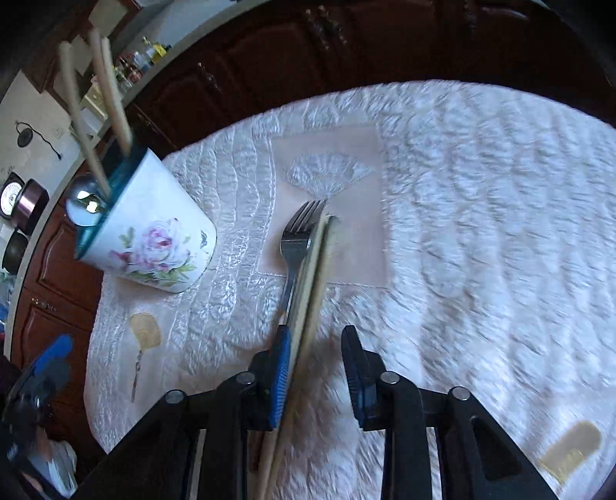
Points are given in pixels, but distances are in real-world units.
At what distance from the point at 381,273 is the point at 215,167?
0.206 meters

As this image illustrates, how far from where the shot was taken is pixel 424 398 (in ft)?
0.221

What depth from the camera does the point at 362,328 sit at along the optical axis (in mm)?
133

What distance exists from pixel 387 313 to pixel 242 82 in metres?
0.842

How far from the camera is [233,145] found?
0.693ft

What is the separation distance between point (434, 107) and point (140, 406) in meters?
0.384

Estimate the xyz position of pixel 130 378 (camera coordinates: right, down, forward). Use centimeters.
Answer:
(-20.3, 11.9, 19.1)

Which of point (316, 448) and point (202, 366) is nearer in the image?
point (316, 448)

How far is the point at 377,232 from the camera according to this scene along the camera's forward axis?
152mm

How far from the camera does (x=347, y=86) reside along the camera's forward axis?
56.7 cm

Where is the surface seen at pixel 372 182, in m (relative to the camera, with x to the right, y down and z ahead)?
(0.046, -0.068, 0.164)

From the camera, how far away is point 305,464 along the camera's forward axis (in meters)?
0.107

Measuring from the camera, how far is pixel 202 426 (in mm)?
63

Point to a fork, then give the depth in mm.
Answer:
(297, 239), 162 mm

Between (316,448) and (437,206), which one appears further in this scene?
(437,206)

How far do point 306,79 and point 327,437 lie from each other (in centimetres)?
83.5

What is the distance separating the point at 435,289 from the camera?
125 mm

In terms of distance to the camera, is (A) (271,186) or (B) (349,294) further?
(A) (271,186)
